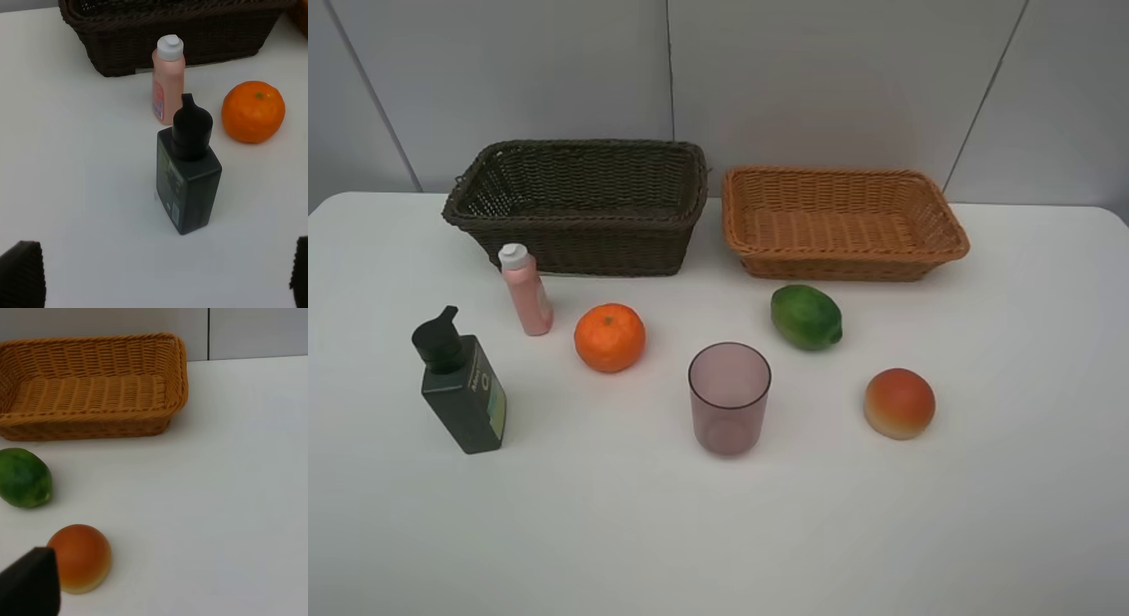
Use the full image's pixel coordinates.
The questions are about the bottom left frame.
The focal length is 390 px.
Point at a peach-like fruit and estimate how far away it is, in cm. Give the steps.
Pixel: (80, 557)
Edge pixels: (72, 525), (93, 589)
Apparent size = √((93 − 72)² + (589 − 525)²) = 67 px
True size ≈ 6.7 cm
Distance = focal length × true size / apparent size = 390 × 6.7 / 67 = 39.0 cm
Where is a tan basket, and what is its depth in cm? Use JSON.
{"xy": [85, 387], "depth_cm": 63.9}
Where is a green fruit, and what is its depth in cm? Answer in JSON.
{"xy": [19, 477], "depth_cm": 43.9}
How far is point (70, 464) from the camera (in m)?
0.52
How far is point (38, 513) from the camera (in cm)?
47.0
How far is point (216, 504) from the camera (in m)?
0.47
